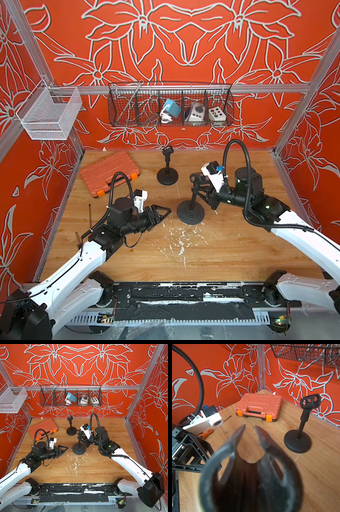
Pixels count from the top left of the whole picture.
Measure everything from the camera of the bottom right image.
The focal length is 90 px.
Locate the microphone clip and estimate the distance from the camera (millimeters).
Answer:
[298, 442], 419 millimeters

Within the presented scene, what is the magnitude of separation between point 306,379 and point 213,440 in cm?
59.7

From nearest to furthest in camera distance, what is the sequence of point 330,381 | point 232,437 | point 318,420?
point 232,437, point 330,381, point 318,420

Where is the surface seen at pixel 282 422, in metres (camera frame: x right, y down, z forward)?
(0.148, -0.031, 0.535)

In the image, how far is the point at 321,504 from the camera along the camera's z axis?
296 mm

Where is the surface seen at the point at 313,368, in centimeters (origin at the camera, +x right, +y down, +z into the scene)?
(28.3, -27.4, 46.3)

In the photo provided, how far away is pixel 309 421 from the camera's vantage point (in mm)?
513

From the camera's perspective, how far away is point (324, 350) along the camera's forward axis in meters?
0.26

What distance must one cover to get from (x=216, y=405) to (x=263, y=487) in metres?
0.73

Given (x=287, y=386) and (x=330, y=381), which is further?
(x=287, y=386)

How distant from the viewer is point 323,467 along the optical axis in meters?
0.36

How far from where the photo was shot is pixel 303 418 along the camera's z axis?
333 mm

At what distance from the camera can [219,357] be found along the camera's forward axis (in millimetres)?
557

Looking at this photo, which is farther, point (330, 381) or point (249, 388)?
point (249, 388)

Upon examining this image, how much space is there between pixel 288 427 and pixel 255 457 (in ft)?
0.76

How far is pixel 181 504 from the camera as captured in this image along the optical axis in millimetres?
331

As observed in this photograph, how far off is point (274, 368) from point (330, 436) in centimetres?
52.8

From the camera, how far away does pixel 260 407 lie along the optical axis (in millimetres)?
552
